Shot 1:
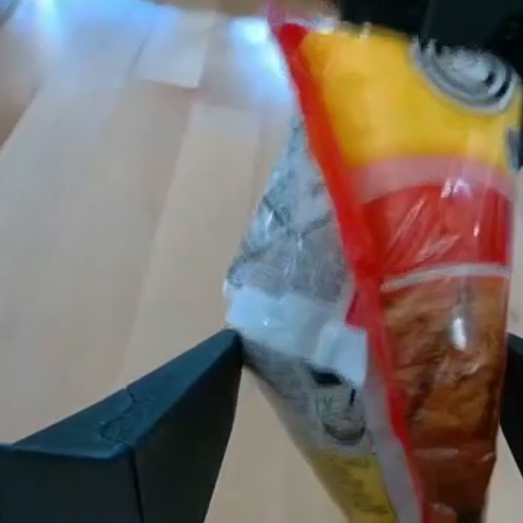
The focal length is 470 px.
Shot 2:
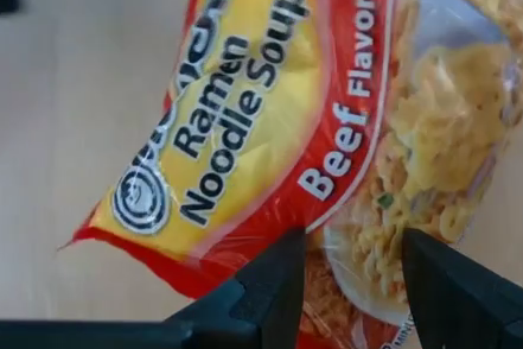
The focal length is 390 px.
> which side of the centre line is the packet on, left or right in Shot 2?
right
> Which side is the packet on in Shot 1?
right
